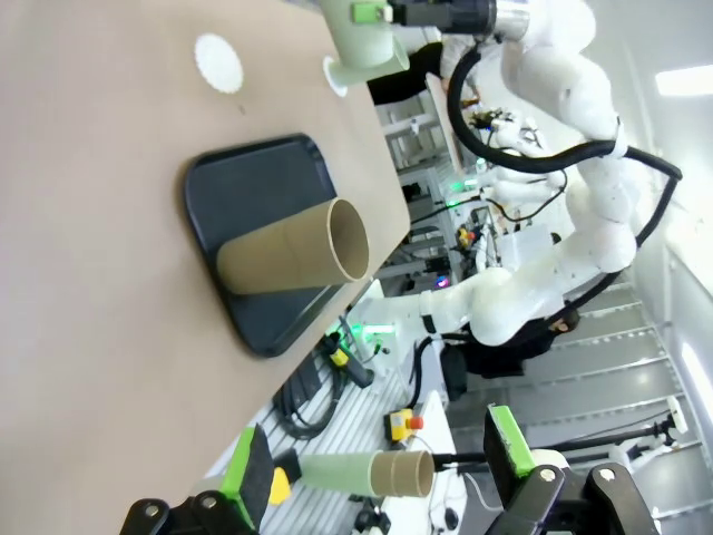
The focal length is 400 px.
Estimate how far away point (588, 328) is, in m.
3.92
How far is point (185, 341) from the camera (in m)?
0.37
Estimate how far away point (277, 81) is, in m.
0.57
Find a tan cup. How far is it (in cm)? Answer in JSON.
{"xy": [295, 251], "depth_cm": 36.9}
